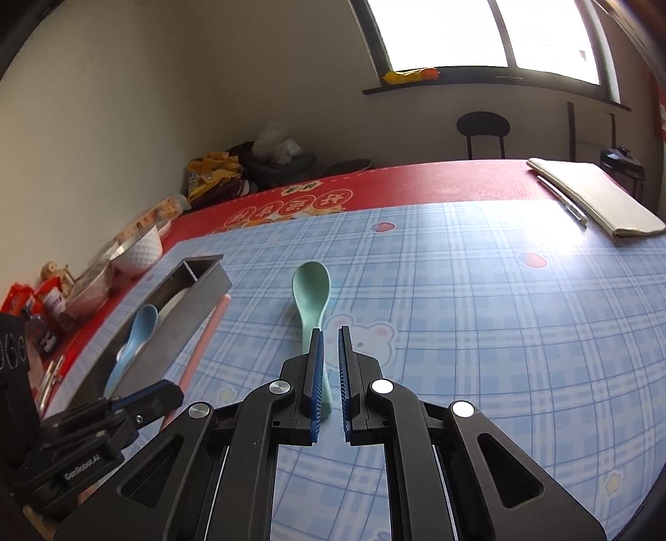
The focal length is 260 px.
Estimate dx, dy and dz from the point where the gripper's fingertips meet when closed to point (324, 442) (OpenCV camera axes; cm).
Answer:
(-0.4, 6.2, 0.1)

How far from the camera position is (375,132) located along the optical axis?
104.7 centimetres

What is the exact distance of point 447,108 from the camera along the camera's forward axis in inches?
33.97

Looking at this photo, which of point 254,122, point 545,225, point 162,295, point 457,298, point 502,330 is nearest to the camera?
point 502,330

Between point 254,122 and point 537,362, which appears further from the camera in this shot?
point 254,122

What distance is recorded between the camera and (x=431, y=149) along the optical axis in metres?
1.012

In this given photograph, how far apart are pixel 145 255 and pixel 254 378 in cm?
45.6

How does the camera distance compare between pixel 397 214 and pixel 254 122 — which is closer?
pixel 397 214

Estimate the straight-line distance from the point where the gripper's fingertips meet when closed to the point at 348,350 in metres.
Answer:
0.032

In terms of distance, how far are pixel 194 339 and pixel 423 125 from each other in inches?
46.24

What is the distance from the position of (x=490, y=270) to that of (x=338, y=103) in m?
1.138

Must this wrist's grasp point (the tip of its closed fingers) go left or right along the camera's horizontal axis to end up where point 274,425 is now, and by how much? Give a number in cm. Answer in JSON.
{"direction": "left", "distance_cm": 1.7}

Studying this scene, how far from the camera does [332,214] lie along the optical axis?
38.2cm

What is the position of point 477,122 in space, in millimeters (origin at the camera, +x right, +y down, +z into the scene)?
(619, -642, 797)

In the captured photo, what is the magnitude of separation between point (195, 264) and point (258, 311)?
0.460ft

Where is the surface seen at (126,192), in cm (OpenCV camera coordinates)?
(-76.5, -31.7, 71.2)

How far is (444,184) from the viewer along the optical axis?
1.179ft

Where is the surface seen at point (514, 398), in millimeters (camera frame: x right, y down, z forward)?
(110, 72, 110)

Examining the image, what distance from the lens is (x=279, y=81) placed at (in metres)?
0.983

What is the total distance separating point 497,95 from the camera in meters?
0.729

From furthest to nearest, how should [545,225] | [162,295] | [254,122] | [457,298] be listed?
1. [254,122]
2. [162,295]
3. [545,225]
4. [457,298]

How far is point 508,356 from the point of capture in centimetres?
13.2

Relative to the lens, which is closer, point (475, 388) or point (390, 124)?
point (475, 388)

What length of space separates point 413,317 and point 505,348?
7.4 cm

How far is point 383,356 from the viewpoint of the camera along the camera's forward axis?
0.551ft

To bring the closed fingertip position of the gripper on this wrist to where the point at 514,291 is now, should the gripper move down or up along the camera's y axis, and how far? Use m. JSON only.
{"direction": "up", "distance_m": 0.024}

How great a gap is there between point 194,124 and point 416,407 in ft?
4.495
